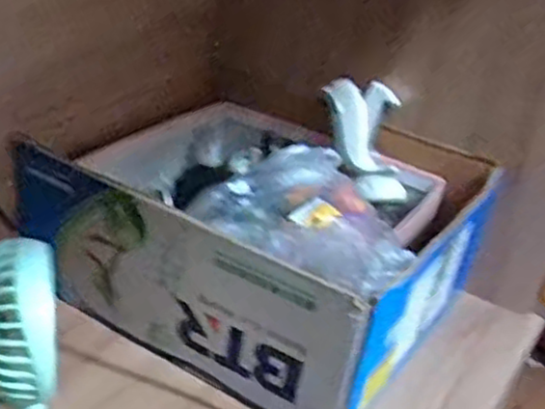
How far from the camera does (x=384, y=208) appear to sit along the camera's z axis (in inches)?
31.61

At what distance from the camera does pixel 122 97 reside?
965 mm

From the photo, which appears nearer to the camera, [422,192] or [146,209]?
[146,209]

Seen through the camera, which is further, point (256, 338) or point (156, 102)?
point (156, 102)

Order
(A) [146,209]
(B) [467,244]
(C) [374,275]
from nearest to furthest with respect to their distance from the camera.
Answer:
(C) [374,275]
(A) [146,209]
(B) [467,244]

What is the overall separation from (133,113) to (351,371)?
0.523m

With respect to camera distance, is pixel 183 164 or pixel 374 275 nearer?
pixel 374 275

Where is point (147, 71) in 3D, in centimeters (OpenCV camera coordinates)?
(-15.9, -16.7, 94.1)

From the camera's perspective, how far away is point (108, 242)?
2.184ft

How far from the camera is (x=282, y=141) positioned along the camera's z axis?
876mm

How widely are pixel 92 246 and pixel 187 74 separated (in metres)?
0.329

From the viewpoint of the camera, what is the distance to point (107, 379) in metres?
0.630

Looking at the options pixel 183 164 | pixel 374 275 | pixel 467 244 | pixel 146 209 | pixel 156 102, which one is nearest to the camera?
pixel 374 275

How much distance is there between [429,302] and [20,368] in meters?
0.405

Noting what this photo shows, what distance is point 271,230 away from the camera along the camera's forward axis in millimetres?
623

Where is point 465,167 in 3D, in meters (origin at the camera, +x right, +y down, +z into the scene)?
(0.197, -0.037, 0.787)

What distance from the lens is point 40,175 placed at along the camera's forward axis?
0.691m

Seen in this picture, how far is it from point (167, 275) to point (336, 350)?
164 millimetres

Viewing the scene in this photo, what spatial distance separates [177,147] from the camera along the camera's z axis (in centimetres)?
88.8

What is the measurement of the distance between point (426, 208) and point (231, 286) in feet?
0.945

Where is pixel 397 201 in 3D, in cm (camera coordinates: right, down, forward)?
(13.1, -0.3, 79.6)

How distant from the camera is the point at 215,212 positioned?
653 mm

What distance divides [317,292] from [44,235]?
0.289 metres
